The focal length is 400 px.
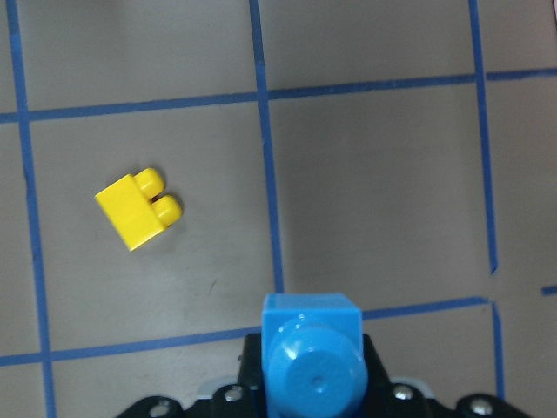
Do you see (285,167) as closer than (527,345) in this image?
Yes

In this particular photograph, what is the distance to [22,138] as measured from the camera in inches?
15.59

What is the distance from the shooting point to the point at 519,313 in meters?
0.454

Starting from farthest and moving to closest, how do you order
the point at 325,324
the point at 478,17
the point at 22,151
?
the point at 478,17, the point at 22,151, the point at 325,324

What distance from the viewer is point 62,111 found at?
40.0 cm

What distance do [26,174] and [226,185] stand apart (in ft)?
0.643

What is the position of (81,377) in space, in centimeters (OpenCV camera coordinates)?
(-20.1, 16.9, 40.7)

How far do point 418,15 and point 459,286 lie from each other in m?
0.299

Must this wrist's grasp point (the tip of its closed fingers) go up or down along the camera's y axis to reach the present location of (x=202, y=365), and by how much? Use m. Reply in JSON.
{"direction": "down", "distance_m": 0.103}

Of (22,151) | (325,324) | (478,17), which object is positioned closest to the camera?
(325,324)

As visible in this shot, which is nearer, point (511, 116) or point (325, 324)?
point (325, 324)

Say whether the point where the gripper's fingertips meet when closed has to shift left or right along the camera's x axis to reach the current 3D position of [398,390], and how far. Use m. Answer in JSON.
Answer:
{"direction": "right", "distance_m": 0.020}

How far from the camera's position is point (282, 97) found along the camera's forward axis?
0.422 m

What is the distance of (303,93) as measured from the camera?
42.5 centimetres

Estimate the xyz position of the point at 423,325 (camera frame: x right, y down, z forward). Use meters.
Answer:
(0.156, 0.126, 0.443)

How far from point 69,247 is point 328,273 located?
0.265 m

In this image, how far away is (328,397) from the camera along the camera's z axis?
0.118 meters

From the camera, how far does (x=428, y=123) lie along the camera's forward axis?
1.440 feet

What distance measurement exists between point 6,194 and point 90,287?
0.402 feet

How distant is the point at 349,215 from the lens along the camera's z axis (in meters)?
0.432

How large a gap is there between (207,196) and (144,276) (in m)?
0.104

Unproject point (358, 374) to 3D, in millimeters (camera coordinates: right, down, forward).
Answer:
(23, 48, 118)

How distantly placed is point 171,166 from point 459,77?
1.068 feet

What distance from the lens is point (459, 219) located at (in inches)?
17.50

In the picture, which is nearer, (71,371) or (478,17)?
(71,371)

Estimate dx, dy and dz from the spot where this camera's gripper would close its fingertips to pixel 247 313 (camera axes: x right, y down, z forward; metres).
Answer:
(-0.047, 0.051, 0.263)

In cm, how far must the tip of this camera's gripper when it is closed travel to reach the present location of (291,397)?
4.3
